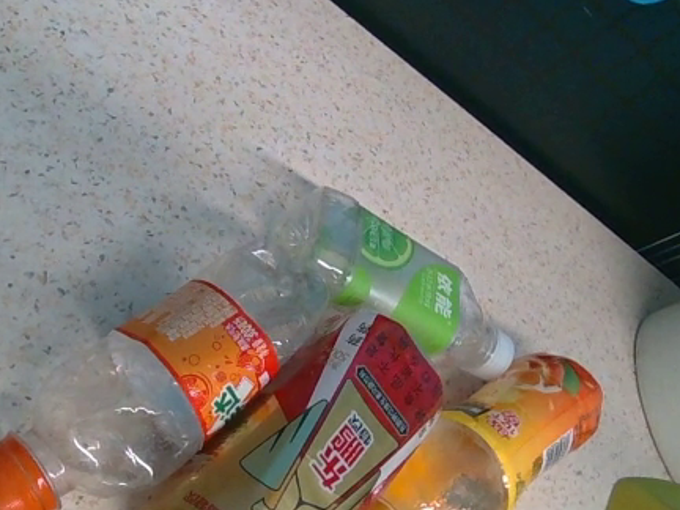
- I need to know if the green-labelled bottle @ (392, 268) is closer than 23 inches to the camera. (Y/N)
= Y.
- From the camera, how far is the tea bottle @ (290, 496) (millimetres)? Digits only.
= 213
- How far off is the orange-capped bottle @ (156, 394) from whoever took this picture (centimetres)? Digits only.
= 21.0
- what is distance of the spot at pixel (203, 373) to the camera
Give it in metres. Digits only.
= 0.221
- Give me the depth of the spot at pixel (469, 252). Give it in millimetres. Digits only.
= 471
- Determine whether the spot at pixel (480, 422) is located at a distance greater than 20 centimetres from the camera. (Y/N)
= Y.
